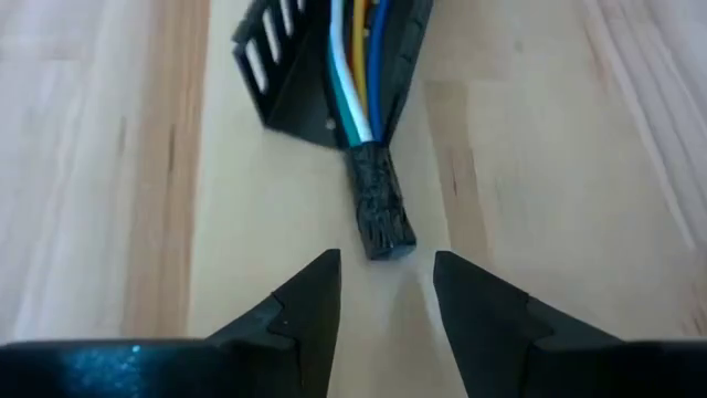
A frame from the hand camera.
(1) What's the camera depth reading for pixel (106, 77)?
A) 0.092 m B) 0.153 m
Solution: B) 0.153 m
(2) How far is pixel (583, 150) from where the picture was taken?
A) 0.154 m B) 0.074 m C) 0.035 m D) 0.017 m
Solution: A) 0.154 m
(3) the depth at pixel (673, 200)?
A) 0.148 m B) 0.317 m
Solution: A) 0.148 m
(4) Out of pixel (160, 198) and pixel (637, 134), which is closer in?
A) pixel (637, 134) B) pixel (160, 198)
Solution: B) pixel (160, 198)
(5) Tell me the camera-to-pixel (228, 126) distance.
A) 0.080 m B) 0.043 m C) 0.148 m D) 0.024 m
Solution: C) 0.148 m
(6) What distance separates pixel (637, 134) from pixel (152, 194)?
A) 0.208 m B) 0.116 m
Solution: A) 0.208 m
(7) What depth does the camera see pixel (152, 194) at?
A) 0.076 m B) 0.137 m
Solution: B) 0.137 m
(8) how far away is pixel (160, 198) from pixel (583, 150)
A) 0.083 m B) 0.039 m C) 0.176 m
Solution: C) 0.176 m
